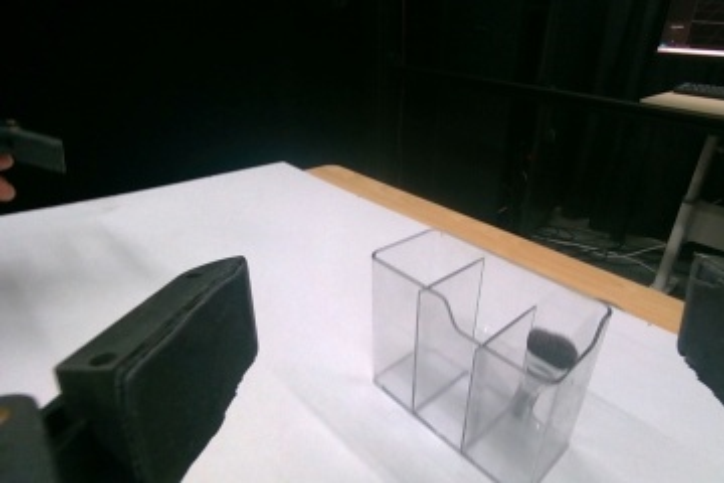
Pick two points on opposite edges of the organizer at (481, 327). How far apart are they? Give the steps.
Actual span ≈ 11.3 cm
Edges: (435, 431), (508, 263)
Span in pixels = √((508 − 435)² + (431 − 263)²) = 183 px
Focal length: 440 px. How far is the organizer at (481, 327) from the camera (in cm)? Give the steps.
Distance from the camera = focal length × actual span ÷ span in pixels = 440 × 11.3 ÷ 183 = 27.2 cm
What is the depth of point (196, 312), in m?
0.07
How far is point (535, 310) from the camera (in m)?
0.26
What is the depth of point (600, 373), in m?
0.33
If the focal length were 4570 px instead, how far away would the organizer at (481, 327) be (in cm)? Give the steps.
Distance from the camera = focal length × actual span ÷ span in pixels = 4570 × 11.3 ÷ 183 = 282.2 cm
